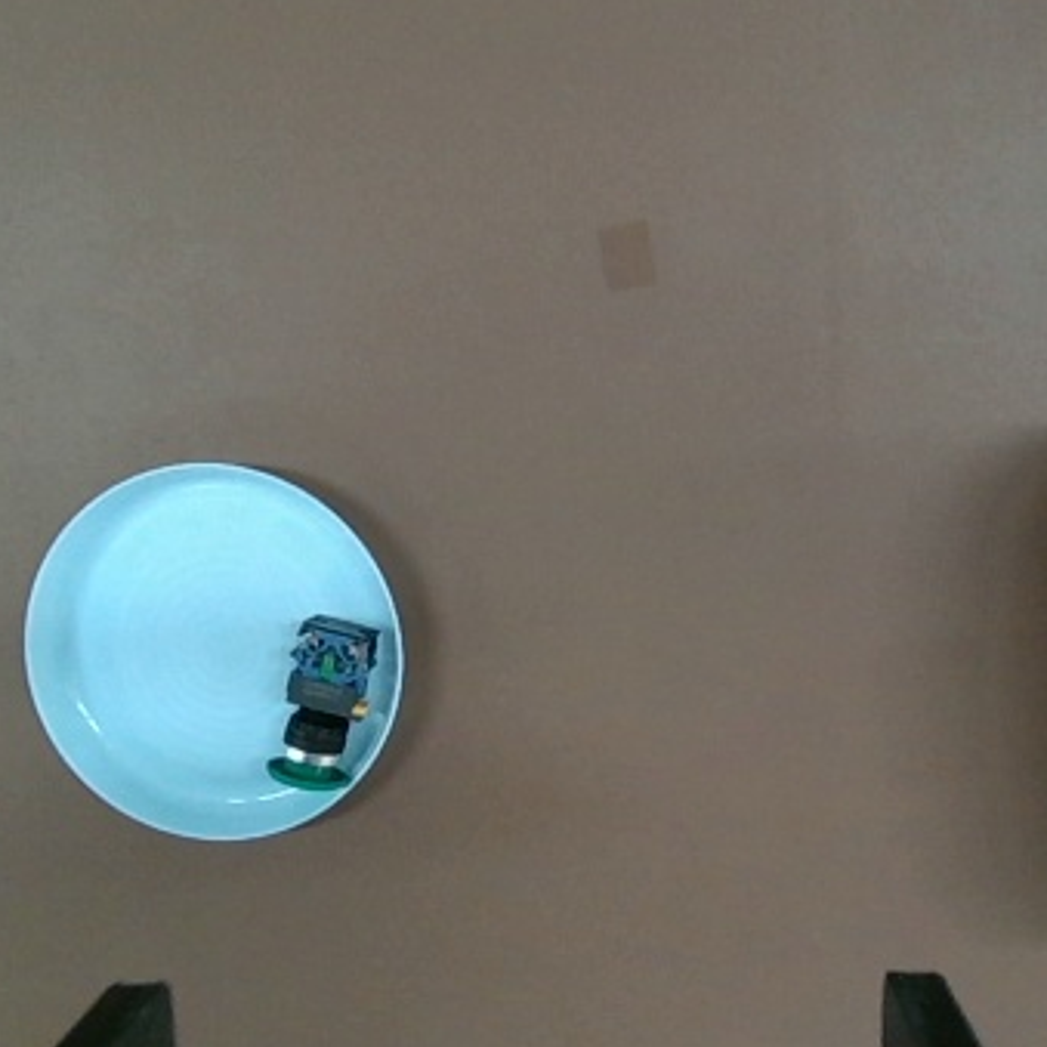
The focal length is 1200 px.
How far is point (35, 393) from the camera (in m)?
0.579
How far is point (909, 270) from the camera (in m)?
0.553
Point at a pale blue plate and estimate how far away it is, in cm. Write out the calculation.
Pixel: (180, 582)
Endpoints: (213, 464), (213, 838)
Span in the image = 838 − 464 = 374 px
Real span ≈ 18.3 cm
Depth = focal length × real span / span in the image = 1200 × 18.3 / 374 = 58.7 cm
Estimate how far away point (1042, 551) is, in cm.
56.5
